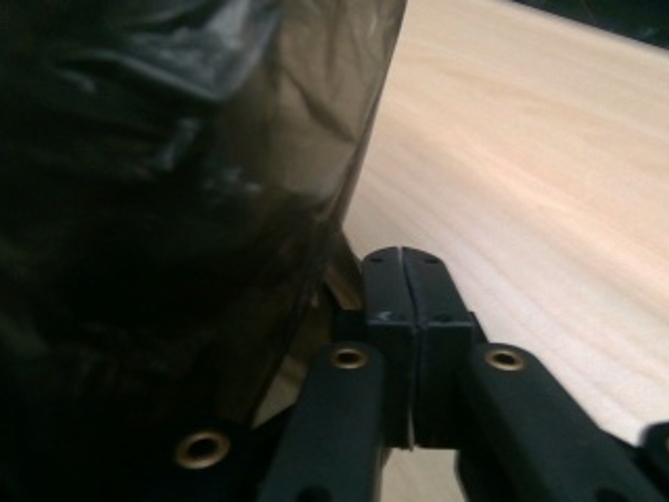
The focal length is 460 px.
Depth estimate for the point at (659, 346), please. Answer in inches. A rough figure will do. 8 in
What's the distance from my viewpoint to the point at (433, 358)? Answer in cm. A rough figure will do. 8 cm
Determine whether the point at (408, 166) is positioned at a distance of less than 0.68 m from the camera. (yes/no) Yes
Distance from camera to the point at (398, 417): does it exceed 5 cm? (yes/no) Yes
